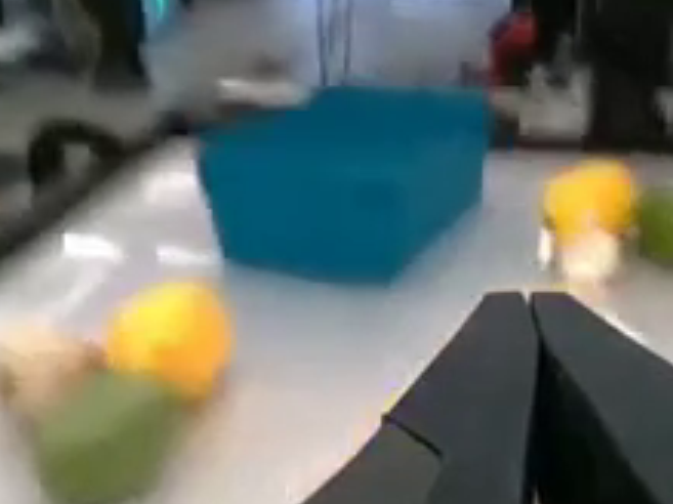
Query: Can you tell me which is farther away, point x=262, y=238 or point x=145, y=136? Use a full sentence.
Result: Measured from the camera, the farther of point x=262, y=238 and point x=145, y=136 is point x=145, y=136.
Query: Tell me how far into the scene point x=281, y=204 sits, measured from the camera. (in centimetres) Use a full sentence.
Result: In this image, the depth of point x=281, y=204 is roughly 54.4 centimeters.
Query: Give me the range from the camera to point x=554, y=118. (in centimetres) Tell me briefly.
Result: Judging by eye, point x=554, y=118 is 75.3 centimeters from the camera.
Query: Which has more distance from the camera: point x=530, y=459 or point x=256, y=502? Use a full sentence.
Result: Comparing point x=256, y=502 with point x=530, y=459, the object at greater depth is point x=256, y=502.
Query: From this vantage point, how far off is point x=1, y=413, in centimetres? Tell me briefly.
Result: From the lens, point x=1, y=413 is about 45.8 centimeters away.
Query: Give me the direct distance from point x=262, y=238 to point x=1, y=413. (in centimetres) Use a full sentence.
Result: Measured in 3D, the distance from point x=262, y=238 to point x=1, y=413 is 16.6 centimeters.
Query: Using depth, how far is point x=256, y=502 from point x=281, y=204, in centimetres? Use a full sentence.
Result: The direct distance between point x=256, y=502 and point x=281, y=204 works out to 19.8 centimeters.
